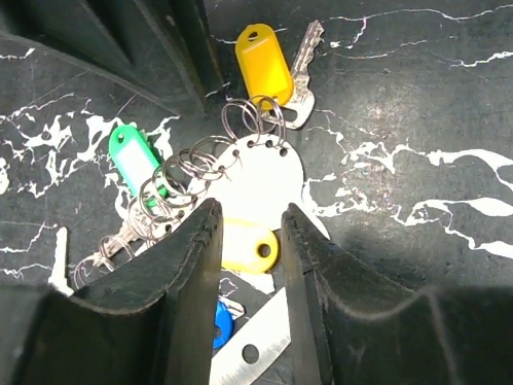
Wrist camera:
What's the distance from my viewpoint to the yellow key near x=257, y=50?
It's 8.4in away.
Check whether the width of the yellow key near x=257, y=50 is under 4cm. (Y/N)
Y
